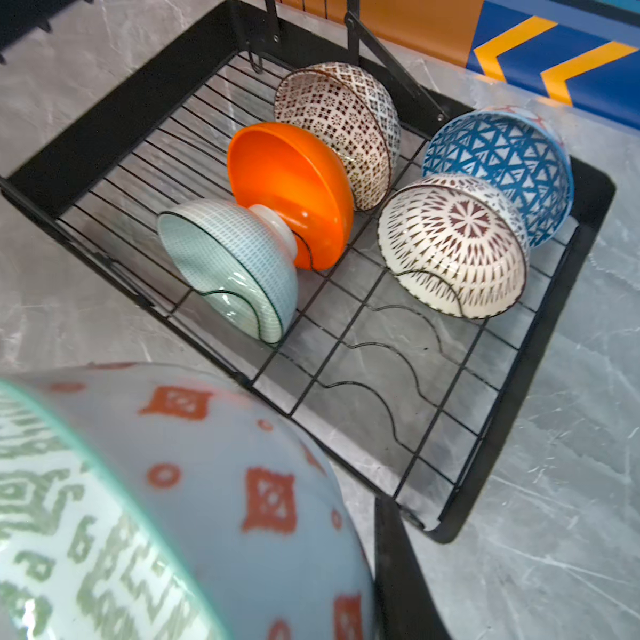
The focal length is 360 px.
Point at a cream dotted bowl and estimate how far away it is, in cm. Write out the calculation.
Pixel: (337, 117)
Edge pixels: (298, 70), (393, 172)
Span in the image = sqrt((393 - 298)^2 + (172 - 70)^2) = 139 px
Real span ≈ 10.2 cm
Depth = focal length * real span / span in the image = 360 * 10.2 / 139 = 26.4 cm
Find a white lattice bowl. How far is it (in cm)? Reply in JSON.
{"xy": [454, 244], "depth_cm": 30.4}
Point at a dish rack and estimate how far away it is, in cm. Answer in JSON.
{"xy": [587, 222], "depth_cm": 30.0}
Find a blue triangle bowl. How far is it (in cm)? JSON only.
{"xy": [503, 160], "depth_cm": 30.7}
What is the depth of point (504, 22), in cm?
39.8
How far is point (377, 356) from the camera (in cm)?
30.2
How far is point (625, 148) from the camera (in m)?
0.383
